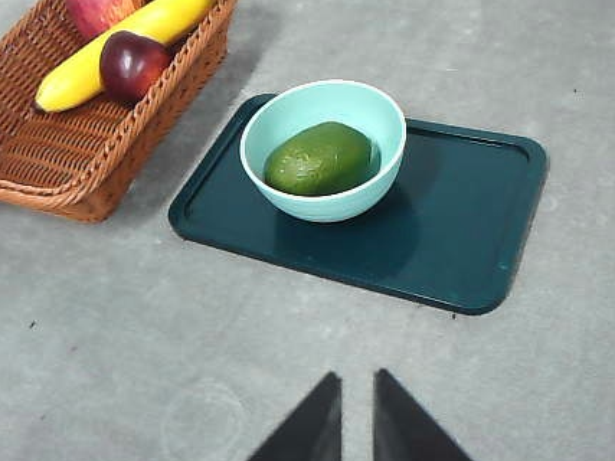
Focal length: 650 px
Prompt: Under 31 in from the camera, the dark tray at column 460, row 231?
Response: Yes.

Prompt: Give me the depth of the olive-green avocado at column 317, row 160.
Response: 18.1 in.

Prompt: distance camera the spot at column 143, row 437
Response: 16.3 in.

Prompt: What's the z-distance of the spot at column 596, row 323 from the camera?
Response: 15.8 in.

Prompt: Say which is more distant from the camera: the spot at column 258, row 58 or the spot at column 169, row 330.
Response: The spot at column 258, row 58.

Prompt: Find the distance between the spot at column 414, row 229 and the camera.
Response: 18.5 in.

